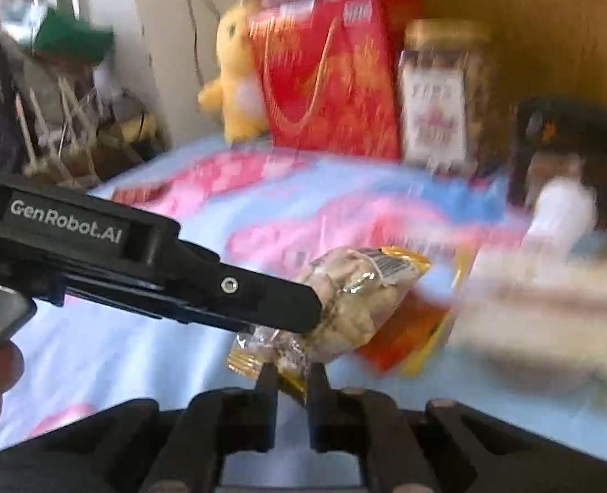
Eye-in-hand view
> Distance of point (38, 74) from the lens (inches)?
Its depth is about 26.1 inches.
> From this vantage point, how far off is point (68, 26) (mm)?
Point (68, 26) sits about 662 millimeters away.
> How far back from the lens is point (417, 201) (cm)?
34.4 centimeters, roughly.
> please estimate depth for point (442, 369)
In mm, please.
It's 178 millimeters away.
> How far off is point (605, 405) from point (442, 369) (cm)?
approx 8.1 centimeters
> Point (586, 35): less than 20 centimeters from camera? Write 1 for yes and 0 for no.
0
